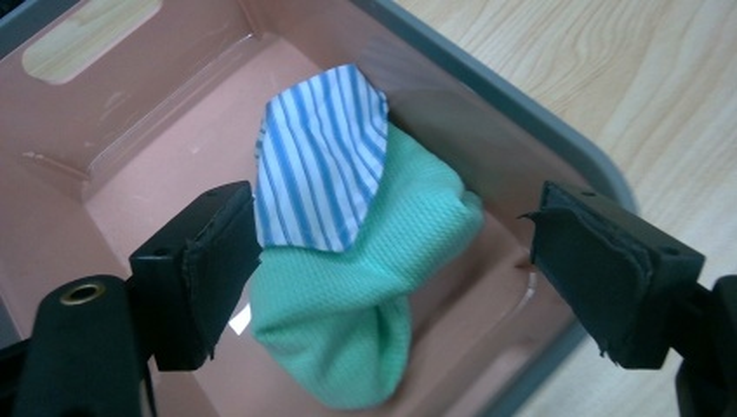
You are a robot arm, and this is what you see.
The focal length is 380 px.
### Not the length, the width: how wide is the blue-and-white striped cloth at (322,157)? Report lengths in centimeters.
5.8 cm

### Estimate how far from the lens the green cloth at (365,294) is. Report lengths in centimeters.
15.2 cm

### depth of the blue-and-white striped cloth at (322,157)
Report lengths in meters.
0.167 m

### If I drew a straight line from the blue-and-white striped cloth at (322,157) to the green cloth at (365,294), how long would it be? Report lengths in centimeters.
6.2 cm

